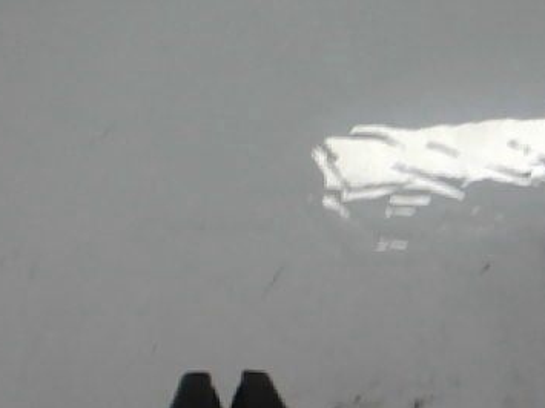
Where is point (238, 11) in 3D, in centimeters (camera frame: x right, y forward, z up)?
(-1.6, 35.3, 9.0)

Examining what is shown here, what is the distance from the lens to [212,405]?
3.95 inches

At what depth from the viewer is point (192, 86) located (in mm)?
335

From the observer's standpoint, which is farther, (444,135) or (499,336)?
(444,135)

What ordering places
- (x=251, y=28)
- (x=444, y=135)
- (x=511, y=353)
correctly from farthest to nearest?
(x=251, y=28) → (x=444, y=135) → (x=511, y=353)

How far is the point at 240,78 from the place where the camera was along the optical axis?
33.7 cm

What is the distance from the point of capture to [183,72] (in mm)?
339

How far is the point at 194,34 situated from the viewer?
1.141ft

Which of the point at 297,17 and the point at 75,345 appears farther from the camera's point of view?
the point at 297,17

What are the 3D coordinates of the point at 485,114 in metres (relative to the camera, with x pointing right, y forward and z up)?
(0.089, 0.326, 0.038)

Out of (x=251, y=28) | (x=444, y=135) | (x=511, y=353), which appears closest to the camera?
(x=511, y=353)

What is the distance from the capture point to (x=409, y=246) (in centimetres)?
30.1

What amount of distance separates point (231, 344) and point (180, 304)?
2.6 cm

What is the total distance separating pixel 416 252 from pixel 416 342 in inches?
1.42

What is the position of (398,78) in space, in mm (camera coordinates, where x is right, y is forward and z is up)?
(54, 335, 54)

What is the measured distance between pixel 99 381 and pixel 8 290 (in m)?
0.054

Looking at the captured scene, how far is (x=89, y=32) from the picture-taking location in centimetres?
34.9

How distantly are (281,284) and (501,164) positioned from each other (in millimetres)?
102

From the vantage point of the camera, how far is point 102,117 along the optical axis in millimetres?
329

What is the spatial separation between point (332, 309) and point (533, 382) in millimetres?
75

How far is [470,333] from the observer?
285 mm

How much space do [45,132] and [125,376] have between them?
0.377 feet
